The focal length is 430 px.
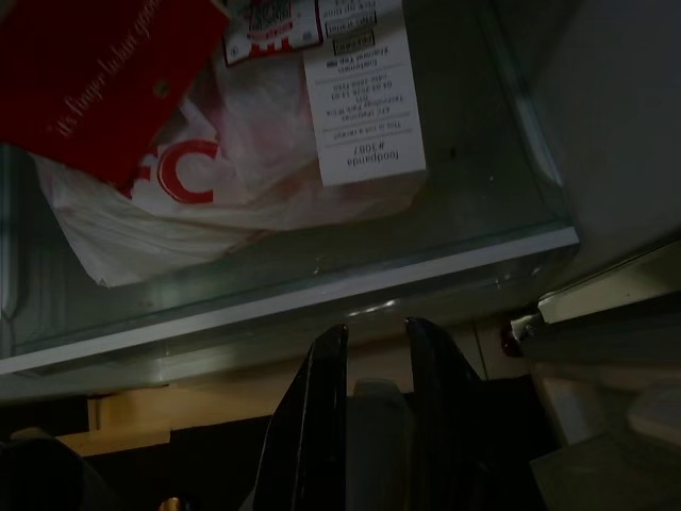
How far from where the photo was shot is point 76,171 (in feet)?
0.582

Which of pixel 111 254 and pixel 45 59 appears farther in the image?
pixel 111 254

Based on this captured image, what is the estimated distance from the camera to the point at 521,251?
0.671 feet

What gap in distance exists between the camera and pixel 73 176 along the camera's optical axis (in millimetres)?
179

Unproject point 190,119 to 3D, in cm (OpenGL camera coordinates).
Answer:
(-5.8, 5.1, -16.7)

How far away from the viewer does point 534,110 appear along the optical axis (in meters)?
0.223

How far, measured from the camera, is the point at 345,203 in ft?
0.594

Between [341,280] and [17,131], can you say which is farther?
[341,280]

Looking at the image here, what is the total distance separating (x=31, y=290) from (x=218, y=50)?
19.8 centimetres

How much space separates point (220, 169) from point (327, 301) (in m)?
0.086

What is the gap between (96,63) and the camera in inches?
5.37

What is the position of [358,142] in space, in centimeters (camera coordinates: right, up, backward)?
(0.6, 4.0, -15.9)

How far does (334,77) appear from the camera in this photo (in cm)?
16.1

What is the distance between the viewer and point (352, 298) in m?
0.221

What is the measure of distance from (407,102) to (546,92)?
0.094 metres

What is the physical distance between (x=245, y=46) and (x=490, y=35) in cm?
15.8

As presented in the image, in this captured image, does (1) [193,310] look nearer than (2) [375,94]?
No
